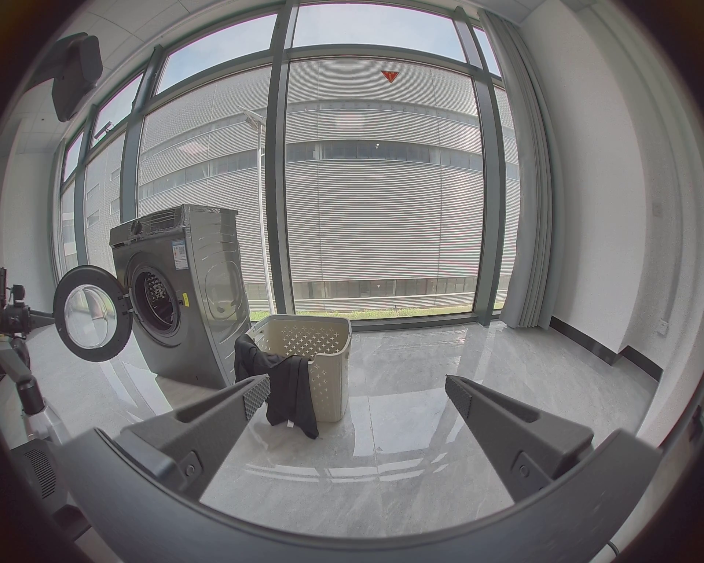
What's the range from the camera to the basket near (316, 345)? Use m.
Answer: Depth: 0.792 m.
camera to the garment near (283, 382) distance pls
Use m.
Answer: 0.523 m or so.
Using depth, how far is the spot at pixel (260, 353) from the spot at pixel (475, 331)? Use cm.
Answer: Just about 136.9 cm.
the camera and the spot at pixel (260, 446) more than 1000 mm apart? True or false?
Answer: false
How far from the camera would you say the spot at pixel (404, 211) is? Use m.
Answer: I'd estimate 1.182 m.
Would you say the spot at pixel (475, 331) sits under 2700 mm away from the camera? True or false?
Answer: true
